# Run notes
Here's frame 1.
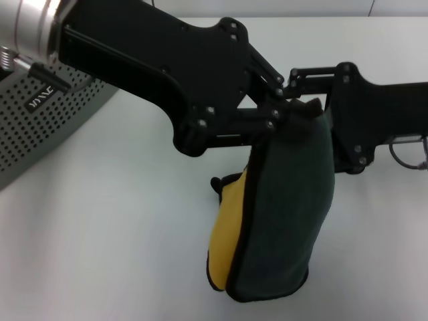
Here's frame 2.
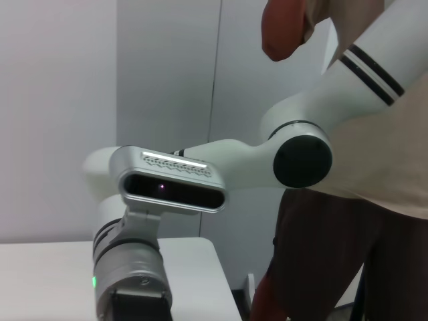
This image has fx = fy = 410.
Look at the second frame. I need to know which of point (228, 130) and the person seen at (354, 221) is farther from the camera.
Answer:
Point (228, 130).
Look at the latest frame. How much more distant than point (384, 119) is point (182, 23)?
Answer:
0.51 m.
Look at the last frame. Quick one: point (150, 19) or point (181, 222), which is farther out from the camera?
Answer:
Point (181, 222).
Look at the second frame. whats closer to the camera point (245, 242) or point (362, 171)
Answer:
Point (362, 171).
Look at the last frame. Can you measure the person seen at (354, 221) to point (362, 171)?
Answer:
0.10 m.
